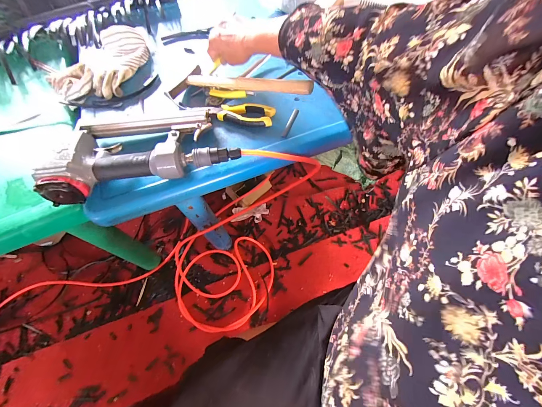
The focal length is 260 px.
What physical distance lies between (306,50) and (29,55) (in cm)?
70.9

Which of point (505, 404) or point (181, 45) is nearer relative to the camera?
point (505, 404)

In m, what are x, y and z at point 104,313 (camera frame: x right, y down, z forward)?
(-0.512, 0.338, 0.790)

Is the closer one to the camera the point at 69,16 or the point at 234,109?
the point at 234,109

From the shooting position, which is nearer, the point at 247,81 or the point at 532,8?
the point at 532,8

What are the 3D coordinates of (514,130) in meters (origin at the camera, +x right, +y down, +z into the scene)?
(0.142, -0.043, 0.150)

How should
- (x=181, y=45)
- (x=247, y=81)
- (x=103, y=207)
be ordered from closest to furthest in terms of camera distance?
(x=103, y=207)
(x=247, y=81)
(x=181, y=45)

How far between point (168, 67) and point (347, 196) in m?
0.70

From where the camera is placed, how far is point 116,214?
39.9 centimetres

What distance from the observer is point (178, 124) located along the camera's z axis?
43.5cm

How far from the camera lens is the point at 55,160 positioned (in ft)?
1.17

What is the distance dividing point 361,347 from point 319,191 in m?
0.78

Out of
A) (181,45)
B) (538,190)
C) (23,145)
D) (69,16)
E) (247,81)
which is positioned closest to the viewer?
(538,190)

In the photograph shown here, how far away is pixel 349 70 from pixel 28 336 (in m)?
1.12

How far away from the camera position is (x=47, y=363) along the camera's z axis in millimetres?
739

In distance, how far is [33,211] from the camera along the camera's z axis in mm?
405

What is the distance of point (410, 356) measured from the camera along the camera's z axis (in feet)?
0.58

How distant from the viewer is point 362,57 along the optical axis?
0.27m

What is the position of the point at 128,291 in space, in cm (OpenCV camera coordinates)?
(-45.3, 28.1, 81.7)

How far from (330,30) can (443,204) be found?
0.23m

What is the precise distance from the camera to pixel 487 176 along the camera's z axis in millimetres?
166

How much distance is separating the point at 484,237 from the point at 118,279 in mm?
970

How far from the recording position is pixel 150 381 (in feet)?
2.32
